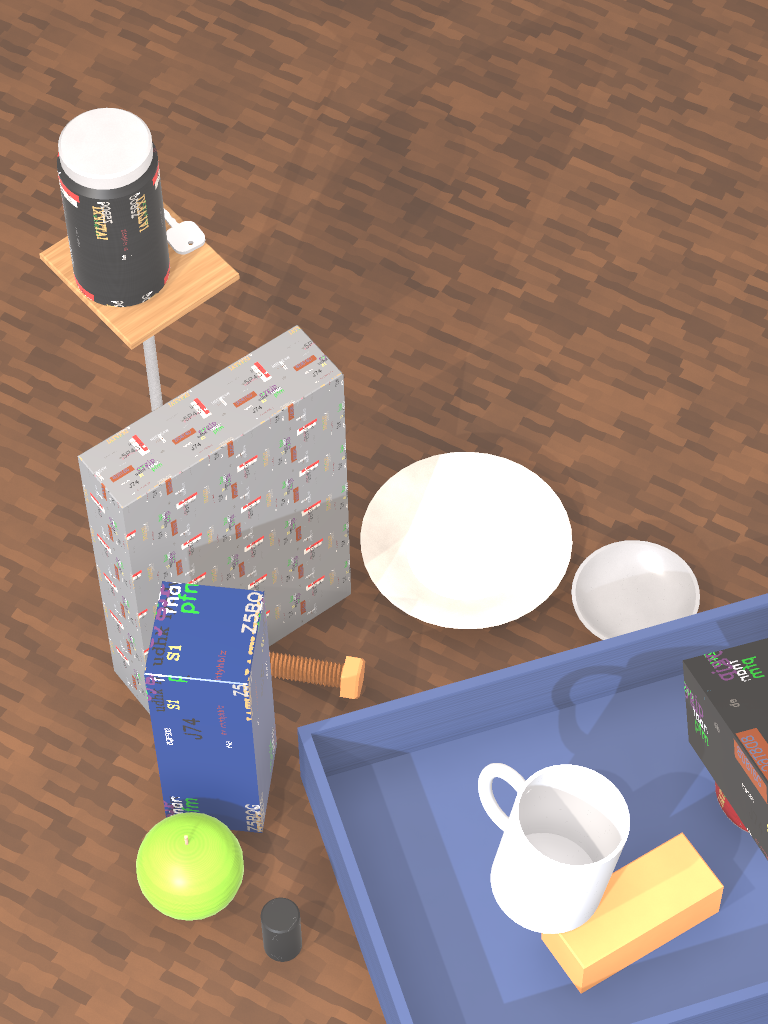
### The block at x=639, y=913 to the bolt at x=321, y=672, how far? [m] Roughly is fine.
Roughly 0.3 m

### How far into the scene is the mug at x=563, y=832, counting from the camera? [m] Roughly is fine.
Roughly 2.1 m

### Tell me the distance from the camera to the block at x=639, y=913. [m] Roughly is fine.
Roughly 2.0 m

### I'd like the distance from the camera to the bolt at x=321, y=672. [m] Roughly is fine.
Roughly 2.2 m

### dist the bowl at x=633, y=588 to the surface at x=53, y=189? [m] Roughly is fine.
Roughly 0.6 m

